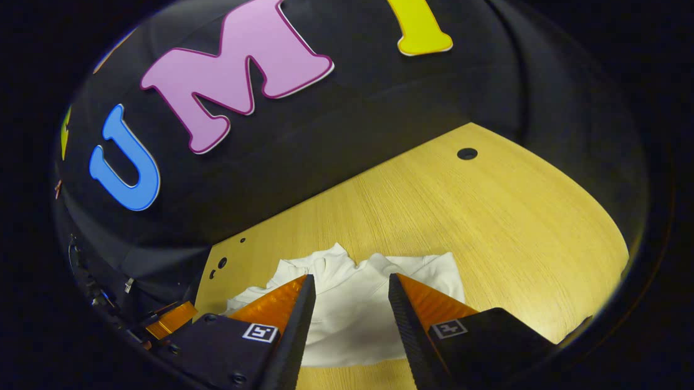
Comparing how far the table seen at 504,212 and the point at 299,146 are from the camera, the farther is the point at 299,146.
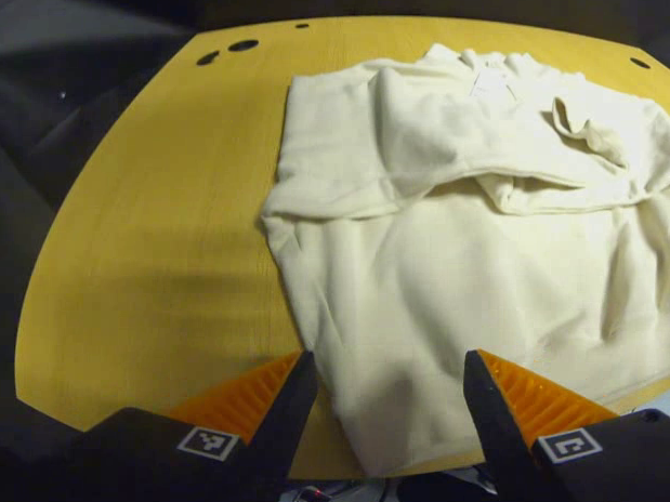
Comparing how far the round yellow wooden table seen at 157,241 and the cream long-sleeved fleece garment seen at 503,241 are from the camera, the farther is the round yellow wooden table.
